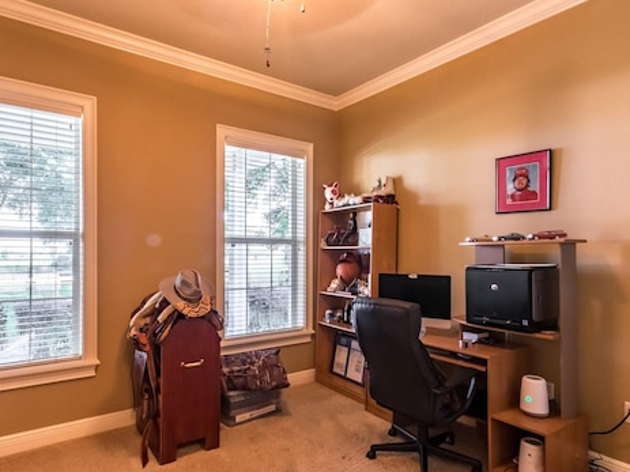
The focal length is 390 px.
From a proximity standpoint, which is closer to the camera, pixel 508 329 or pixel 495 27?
pixel 508 329

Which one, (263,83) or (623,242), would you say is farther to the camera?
(263,83)

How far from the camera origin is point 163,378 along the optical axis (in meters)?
2.24

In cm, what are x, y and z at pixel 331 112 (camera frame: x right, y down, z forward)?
(15, -124, 407)

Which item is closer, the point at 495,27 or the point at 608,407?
the point at 608,407

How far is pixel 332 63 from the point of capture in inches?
130

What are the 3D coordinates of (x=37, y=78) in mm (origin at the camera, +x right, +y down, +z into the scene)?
(-1785, -1011, 2443)

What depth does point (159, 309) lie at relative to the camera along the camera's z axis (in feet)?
8.09

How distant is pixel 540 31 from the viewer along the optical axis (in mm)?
2668

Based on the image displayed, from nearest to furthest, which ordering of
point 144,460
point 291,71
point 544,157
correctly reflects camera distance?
point 144,460 → point 544,157 → point 291,71

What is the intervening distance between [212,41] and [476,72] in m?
1.92

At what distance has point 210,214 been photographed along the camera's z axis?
10.4 ft

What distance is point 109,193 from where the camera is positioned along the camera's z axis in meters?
2.68

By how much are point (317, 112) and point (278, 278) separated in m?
1.69

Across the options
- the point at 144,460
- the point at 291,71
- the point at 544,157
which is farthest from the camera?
the point at 291,71

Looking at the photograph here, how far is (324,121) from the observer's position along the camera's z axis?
4.02m

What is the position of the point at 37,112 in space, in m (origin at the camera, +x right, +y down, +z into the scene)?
(-1.79, -0.80, 2.45)

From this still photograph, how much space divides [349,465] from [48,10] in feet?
11.1

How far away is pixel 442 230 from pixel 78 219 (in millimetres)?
2657

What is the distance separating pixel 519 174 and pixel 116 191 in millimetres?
2735

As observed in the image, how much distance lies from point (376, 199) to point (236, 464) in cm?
224

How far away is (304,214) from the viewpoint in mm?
3829

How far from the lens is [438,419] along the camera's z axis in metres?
2.11
